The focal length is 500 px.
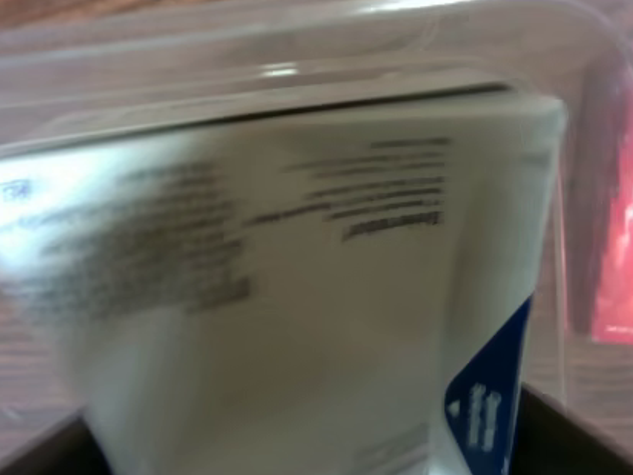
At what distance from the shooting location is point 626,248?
0.160m

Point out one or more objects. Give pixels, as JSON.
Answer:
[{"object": "white packet", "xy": [278, 290]}]

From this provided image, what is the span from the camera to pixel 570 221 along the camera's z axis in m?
0.163

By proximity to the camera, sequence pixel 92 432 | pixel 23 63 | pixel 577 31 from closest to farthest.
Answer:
1. pixel 92 432
2. pixel 577 31
3. pixel 23 63

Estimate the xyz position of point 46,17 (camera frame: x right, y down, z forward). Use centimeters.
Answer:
(-9.7, -7.9, 17.6)

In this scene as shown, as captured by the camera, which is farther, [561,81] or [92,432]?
[561,81]

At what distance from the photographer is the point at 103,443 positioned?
0.239ft

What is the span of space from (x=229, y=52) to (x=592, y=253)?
0.139 metres

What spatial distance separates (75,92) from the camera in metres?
0.177

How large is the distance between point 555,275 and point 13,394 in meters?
0.212

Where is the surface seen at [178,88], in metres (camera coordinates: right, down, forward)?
(-0.048, -0.052, 0.171)

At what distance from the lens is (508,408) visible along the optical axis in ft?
0.270

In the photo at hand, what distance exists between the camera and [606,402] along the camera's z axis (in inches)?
6.85

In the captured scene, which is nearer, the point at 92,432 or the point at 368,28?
the point at 92,432

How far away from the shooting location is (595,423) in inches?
6.93

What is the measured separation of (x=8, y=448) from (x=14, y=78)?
0.487 feet

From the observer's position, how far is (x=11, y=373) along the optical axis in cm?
20.0

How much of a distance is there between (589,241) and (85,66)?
7.23 inches
